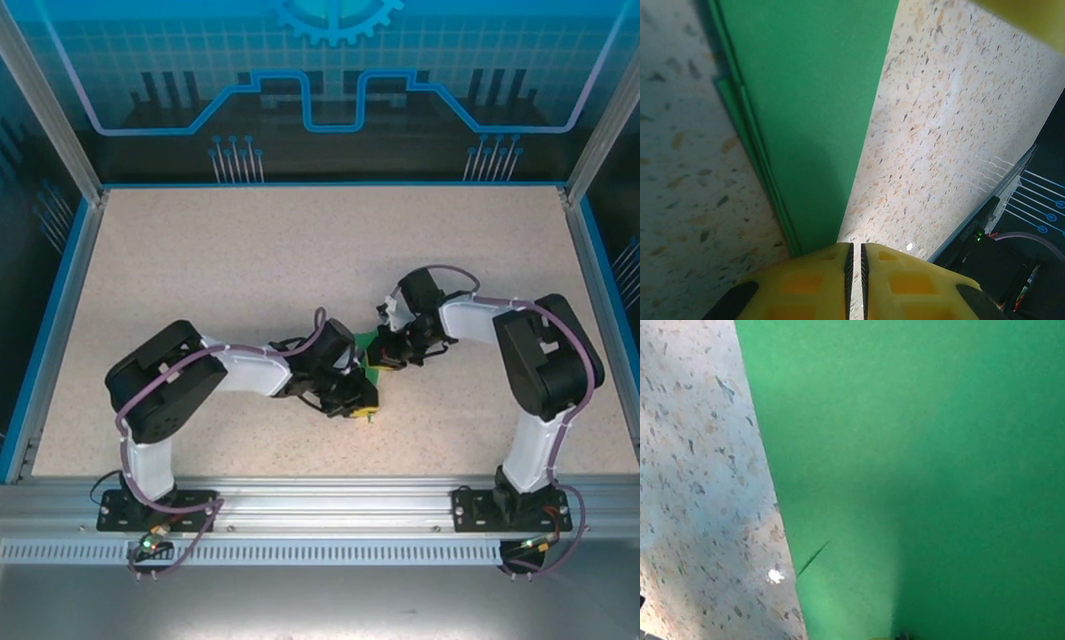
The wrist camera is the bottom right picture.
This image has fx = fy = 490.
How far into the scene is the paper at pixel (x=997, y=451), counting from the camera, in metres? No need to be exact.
Approximately 0.06 m.
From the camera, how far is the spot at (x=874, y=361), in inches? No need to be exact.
3 in or so.
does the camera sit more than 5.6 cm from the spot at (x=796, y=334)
Yes
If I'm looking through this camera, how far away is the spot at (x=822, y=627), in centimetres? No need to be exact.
It's 11 cm away.
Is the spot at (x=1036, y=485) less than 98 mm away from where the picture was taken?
Yes
